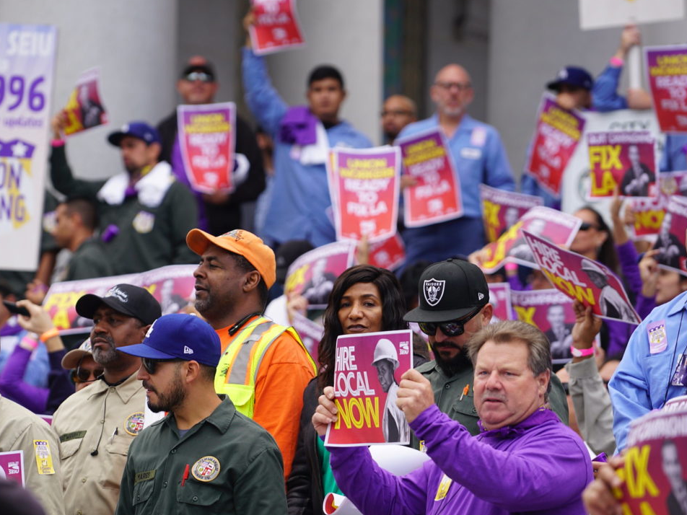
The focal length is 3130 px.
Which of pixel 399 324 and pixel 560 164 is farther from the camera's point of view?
pixel 560 164

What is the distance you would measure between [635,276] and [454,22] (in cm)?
2678

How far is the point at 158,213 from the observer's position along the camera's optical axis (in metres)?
21.2

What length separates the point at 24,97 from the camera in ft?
66.1

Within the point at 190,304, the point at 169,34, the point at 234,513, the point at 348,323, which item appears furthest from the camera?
the point at 169,34

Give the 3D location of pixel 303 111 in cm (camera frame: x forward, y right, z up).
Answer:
(2342, -30, 109)

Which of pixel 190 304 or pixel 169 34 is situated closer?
pixel 190 304

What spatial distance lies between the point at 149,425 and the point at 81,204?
31.8 feet

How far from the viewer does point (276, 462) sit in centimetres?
1163

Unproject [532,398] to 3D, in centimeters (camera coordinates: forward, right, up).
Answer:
(1091, 66, -49)

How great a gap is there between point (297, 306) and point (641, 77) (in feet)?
34.6

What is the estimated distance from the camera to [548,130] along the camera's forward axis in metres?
23.1

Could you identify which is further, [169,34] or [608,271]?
[169,34]

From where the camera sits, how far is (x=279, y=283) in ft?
69.0

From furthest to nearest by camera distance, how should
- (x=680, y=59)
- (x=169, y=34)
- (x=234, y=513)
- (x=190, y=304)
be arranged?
(x=169, y=34) → (x=680, y=59) → (x=190, y=304) → (x=234, y=513)

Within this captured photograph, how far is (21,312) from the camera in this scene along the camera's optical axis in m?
18.0

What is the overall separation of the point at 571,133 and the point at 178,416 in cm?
1137

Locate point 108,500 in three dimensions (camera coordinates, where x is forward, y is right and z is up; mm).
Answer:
(13651, -1024, -1062)

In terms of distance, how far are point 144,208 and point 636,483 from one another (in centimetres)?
1365

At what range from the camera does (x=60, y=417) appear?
569 inches

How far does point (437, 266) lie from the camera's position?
12.9 metres

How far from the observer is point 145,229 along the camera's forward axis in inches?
833

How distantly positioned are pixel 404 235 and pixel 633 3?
2.40 meters
